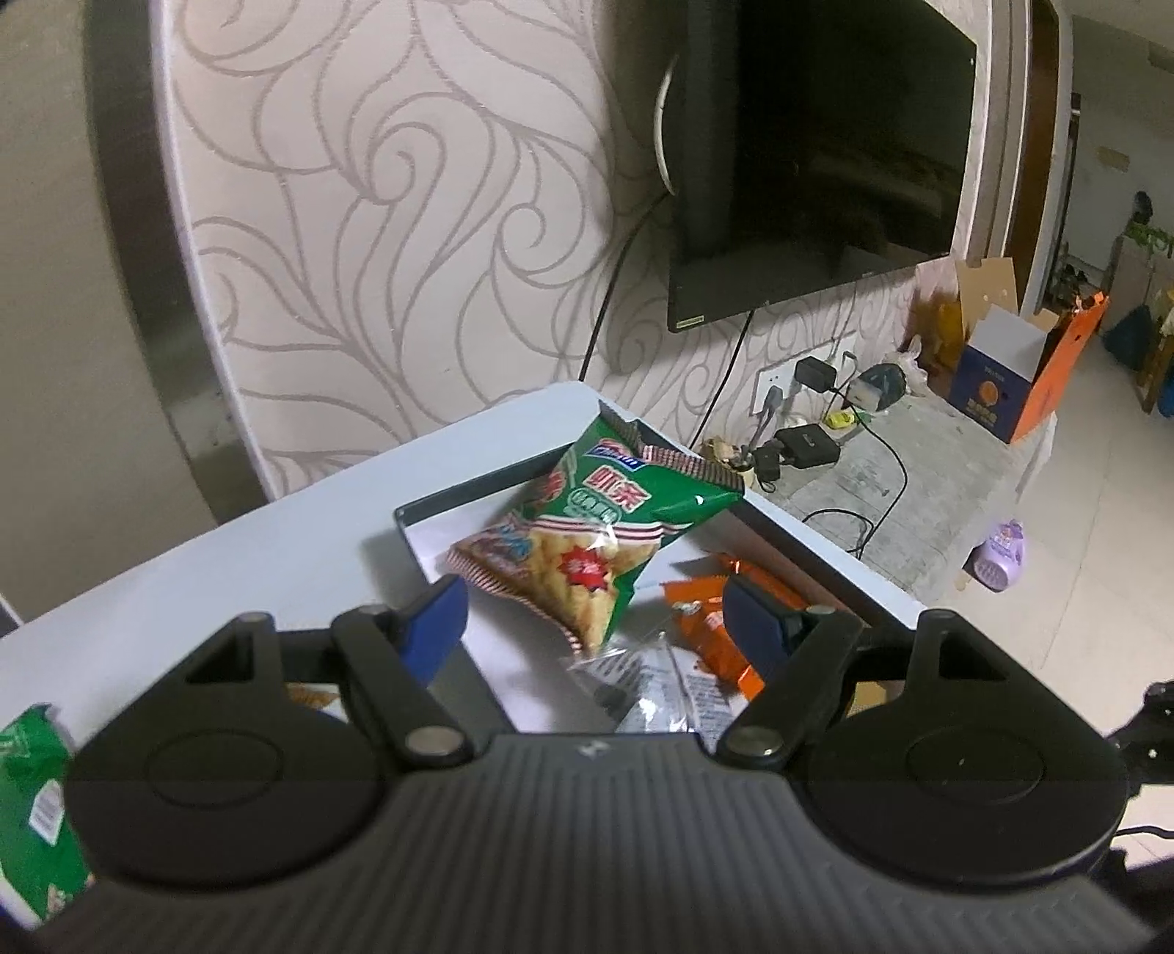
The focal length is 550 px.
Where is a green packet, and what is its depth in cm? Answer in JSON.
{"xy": [569, 555], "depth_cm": 24.2}
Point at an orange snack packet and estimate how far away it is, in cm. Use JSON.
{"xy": [695, 601], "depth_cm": 24.6}
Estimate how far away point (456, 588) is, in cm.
12.9
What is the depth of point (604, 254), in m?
0.578
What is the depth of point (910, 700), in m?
0.060
